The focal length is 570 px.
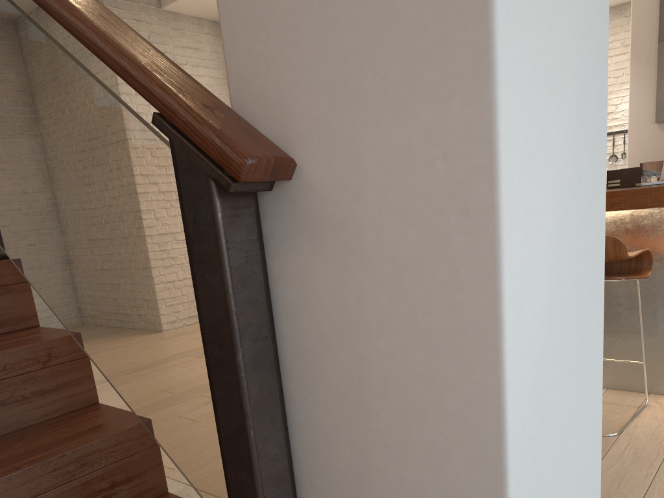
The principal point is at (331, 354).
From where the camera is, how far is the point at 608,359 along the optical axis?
2493mm

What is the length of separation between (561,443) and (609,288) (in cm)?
193

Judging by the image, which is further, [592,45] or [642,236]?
[642,236]

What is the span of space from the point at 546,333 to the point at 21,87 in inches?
45.9

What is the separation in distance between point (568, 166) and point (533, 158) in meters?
0.14

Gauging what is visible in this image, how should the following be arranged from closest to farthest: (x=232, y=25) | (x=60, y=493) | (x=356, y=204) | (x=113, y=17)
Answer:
(x=356, y=204) < (x=232, y=25) < (x=113, y=17) < (x=60, y=493)

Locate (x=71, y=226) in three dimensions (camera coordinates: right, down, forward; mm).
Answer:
(-558, -273, 1209)

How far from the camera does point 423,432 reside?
2.71 ft

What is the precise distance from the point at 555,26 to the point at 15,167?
3.82 ft

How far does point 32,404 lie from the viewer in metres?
1.34

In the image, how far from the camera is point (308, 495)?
1028mm

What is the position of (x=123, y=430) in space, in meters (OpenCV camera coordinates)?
(-0.46, 0.17, 1.25)

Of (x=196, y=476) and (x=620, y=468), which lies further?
(x=620, y=468)

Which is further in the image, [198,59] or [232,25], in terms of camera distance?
[198,59]

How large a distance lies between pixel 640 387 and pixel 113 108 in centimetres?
247

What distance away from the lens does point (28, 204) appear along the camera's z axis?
51.4 inches

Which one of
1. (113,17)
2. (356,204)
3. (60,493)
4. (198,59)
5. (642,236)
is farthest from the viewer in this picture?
(198,59)

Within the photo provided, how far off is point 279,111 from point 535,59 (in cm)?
36

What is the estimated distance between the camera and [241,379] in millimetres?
911

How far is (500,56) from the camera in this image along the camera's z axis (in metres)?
0.63

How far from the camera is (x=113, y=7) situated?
466 cm

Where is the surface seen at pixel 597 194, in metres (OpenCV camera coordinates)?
(0.45, -0.27, 0.95)

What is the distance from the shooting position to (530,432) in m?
0.80
